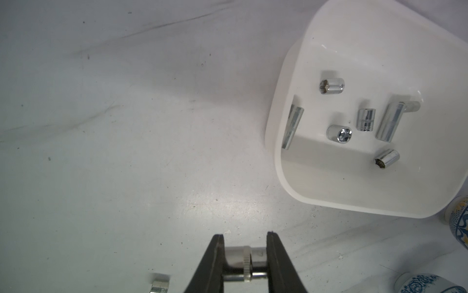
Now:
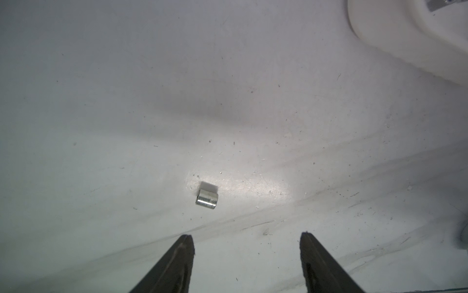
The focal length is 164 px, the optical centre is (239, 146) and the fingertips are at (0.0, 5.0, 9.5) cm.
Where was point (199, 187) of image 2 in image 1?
[154, 277]
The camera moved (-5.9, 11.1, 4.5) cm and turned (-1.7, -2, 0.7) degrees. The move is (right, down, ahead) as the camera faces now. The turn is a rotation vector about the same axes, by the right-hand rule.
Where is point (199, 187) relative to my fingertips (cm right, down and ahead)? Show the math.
Match in image 1: (154, 277)
Lens distortion: small, but non-square pixels can throw off triangulation
Depth by eye ≈ 17.4 cm
Right of the camera ≈ -4.2 cm
Down from the camera ≈ 4.1 cm
Offset = (right, down, depth) − fingertips = (-4.2, 4.1, 17.4) − (0.0, 5.0, 9.5) = (-4.2, -0.9, 7.9) cm
If I closed now, would that point be between the fingertips? no
